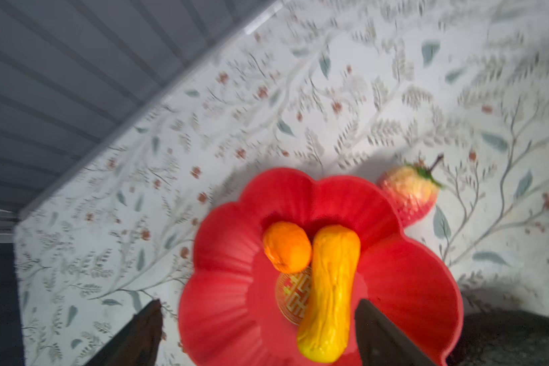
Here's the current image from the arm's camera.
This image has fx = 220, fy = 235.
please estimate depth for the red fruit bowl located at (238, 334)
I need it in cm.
25 cm or so.
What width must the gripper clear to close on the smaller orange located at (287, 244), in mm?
Probably around 48 mm.
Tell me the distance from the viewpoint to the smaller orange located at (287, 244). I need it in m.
0.22 m or so.
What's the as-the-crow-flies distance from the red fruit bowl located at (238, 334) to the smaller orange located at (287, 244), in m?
It's about 0.12 m.
